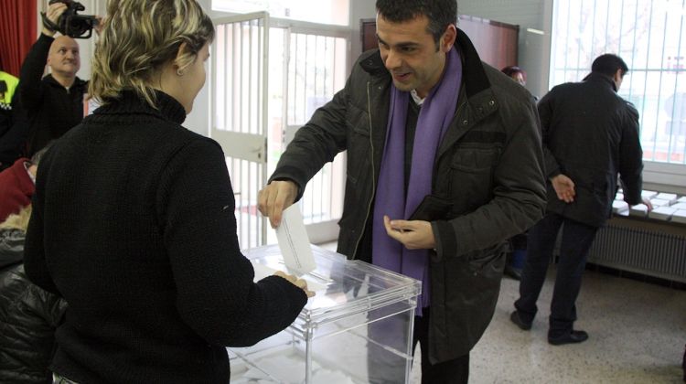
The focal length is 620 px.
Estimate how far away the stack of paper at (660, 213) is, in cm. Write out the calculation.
Opposite edges: (648, 213), (671, 216)
True size ≈ 14.7 cm
Size in the image = sqrt((671 - 648)^2 + (216 - 213)^2) = 23 px
Depth = focal length * true size / size in the image = 620 * 14.7 / 23 = 396.3 cm
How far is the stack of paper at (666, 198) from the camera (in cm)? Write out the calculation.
Opposite edges: (652, 199), (677, 199)
True size ≈ 17.7 cm
Size in the image = 677 - 652 = 25 px
Depth = focal length * true size / size in the image = 620 * 17.7 / 25 = 439.0 cm
